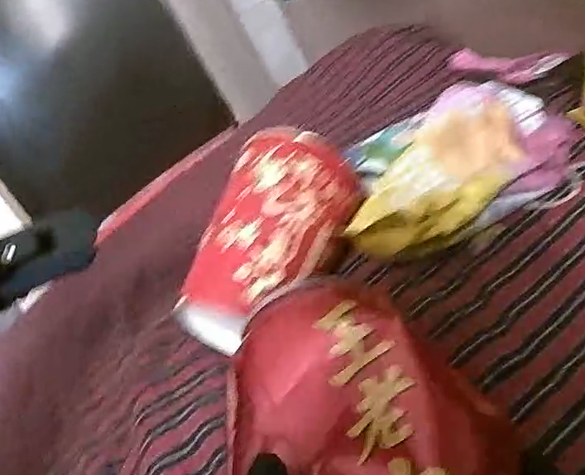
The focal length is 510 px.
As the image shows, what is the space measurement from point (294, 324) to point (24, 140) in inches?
90.17

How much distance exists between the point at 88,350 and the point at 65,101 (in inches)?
79.76

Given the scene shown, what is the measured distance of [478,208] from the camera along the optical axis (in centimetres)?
18.9

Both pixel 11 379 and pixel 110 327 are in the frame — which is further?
pixel 11 379

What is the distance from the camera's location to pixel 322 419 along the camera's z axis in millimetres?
108

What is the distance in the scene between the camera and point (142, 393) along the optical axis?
0.24 meters

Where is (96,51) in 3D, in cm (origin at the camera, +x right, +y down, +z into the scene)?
(-86.1, -81.4, 198.2)

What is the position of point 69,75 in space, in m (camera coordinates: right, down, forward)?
(-0.977, -0.722, 1.985)

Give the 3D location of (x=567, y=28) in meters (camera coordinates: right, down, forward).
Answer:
(0.156, -0.136, 0.261)

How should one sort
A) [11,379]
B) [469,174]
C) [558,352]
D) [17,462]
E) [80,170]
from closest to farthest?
1. [558,352]
2. [469,174]
3. [17,462]
4. [11,379]
5. [80,170]

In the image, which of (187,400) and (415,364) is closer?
(415,364)

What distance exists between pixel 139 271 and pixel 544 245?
28.4 cm

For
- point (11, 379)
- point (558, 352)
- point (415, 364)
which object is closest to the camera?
point (415, 364)

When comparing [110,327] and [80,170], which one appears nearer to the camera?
[110,327]

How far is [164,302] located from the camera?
310 mm

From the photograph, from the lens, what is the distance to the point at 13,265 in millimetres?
174

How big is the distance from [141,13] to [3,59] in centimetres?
62.5

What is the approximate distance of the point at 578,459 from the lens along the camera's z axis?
0.382 feet

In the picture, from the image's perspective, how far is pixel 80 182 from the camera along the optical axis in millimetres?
2181

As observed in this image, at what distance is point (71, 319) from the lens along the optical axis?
38.4cm

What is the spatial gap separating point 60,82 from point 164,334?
2.09 m

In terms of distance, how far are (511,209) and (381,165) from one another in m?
0.07

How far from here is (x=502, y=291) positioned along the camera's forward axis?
18.0 cm
